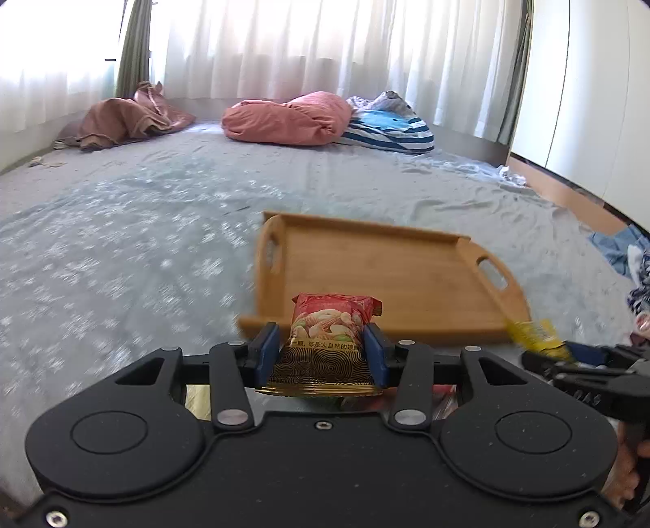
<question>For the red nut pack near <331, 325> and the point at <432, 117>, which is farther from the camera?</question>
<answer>point at <432, 117></answer>
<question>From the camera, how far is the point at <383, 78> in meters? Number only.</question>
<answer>1.49</answer>
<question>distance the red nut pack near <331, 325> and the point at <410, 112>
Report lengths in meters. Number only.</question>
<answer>1.47</answer>
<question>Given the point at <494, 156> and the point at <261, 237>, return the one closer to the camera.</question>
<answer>point at <261, 237></answer>
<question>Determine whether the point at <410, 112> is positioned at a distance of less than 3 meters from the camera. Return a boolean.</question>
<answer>true</answer>
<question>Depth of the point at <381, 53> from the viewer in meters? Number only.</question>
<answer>1.41</answer>
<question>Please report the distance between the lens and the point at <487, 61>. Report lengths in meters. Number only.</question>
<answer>1.37</answer>
